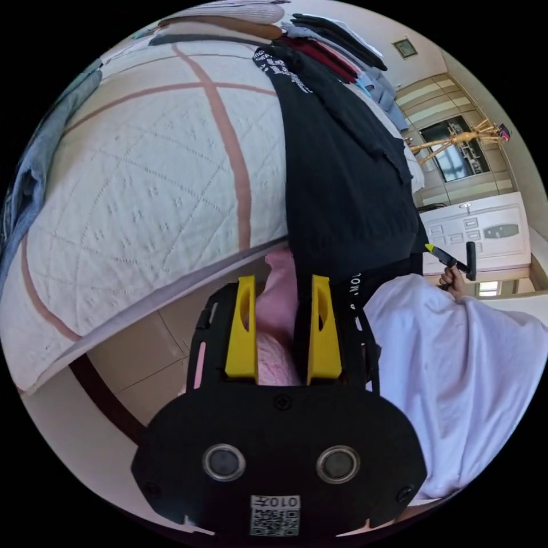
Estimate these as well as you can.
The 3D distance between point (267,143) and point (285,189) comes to 6cm.
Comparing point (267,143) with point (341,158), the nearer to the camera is point (267,143).
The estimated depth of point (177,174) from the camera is 10cm.
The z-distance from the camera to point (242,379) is 6cm.
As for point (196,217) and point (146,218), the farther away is point (196,217).
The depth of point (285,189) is 18cm.
